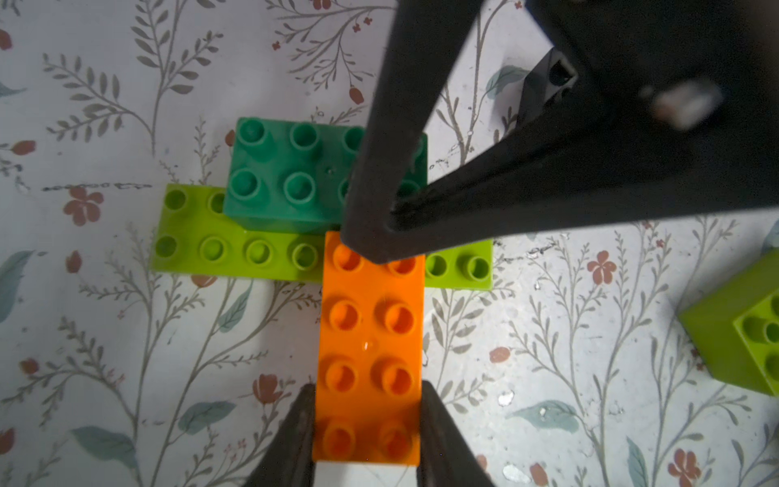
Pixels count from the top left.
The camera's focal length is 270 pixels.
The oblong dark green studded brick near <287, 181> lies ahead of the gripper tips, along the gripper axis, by 2.3 centimeters.
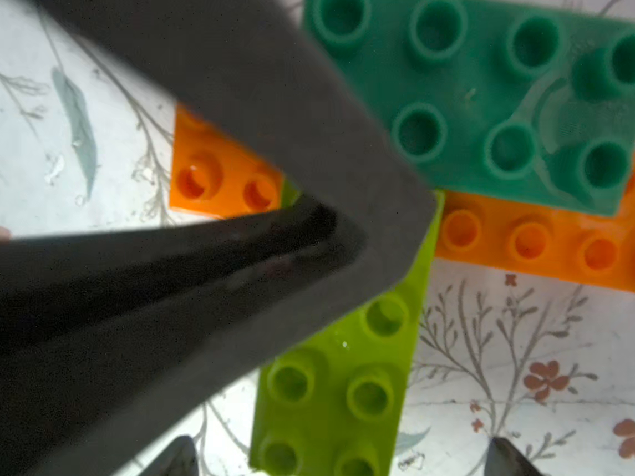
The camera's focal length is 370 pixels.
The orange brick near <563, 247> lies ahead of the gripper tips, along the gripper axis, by 1.9 centimeters.
